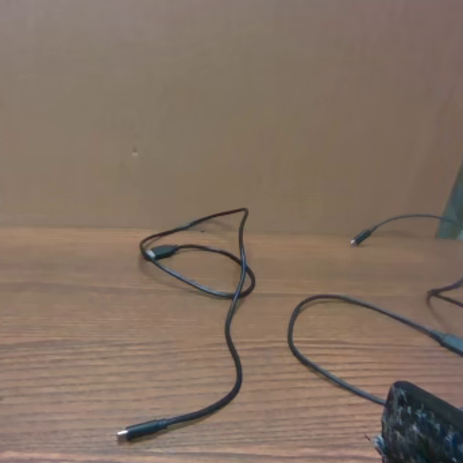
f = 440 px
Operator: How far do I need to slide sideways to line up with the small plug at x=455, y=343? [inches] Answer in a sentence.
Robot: Relative to the jaws, the side-to-side position of the small plug at x=455, y=343 is 10.8 inches to the right.
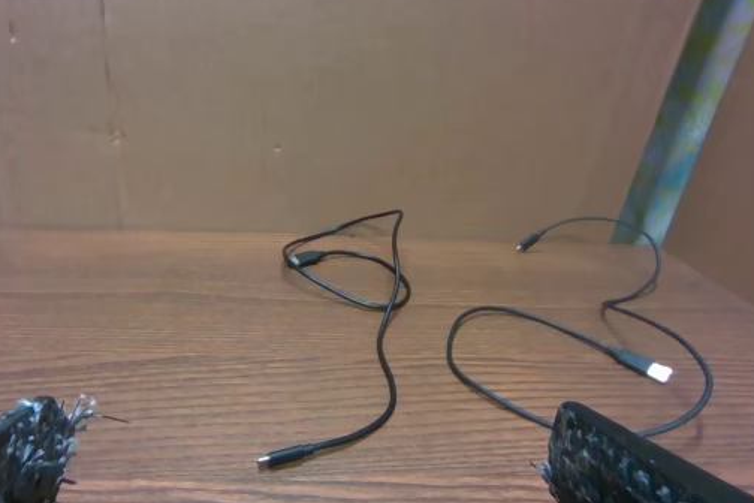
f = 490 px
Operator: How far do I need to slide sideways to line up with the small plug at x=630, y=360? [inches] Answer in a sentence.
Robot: Relative to the jaws, the side-to-side position of the small plug at x=630, y=360 is 10.8 inches to the right.
